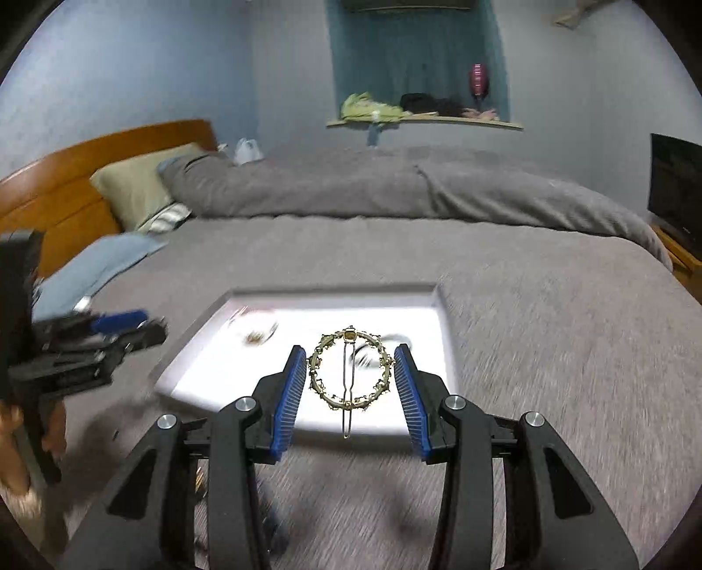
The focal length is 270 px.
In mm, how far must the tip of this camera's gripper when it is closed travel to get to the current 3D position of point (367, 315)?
199

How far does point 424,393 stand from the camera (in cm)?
8.3

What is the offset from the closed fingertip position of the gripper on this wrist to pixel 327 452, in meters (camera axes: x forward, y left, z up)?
(0.049, 0.016, -0.088)

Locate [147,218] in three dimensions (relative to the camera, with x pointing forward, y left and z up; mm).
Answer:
(878, 834, 292)

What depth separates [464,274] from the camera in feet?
1.27

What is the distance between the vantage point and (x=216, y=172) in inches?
40.05

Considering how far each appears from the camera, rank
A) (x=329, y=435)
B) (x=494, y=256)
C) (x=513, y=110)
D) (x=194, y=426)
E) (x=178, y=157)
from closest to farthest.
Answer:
(x=194, y=426) → (x=329, y=435) → (x=494, y=256) → (x=178, y=157) → (x=513, y=110)

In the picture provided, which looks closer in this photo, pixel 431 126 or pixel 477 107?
pixel 431 126

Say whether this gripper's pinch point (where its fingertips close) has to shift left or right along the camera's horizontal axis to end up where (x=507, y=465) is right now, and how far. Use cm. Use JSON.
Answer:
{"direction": "right", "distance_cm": 4.9}

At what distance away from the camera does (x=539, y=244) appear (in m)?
0.45

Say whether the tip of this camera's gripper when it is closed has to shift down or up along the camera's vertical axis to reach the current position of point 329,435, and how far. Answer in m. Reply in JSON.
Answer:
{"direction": "down", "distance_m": 0.069}

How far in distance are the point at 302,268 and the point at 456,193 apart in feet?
1.36

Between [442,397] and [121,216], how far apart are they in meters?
1.32

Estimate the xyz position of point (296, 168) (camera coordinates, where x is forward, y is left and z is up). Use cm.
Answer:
(97.6, 19.7, 46.8)

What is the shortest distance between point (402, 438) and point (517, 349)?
164 millimetres

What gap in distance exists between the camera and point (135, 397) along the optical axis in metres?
0.23

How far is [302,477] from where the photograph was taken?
0.16 metres

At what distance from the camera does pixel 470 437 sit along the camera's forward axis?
5.9 cm

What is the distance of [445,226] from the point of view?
573 millimetres

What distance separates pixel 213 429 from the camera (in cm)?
6.3

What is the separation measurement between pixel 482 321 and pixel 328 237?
1.288ft

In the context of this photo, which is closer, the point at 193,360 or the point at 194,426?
the point at 194,426

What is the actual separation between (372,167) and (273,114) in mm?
1798

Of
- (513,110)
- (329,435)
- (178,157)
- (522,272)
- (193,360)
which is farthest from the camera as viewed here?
(513,110)

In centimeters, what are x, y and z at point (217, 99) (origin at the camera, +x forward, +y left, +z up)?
(150.2, 98.1, 142.4)

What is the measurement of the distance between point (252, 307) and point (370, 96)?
2590 millimetres

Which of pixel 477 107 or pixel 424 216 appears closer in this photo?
pixel 424 216
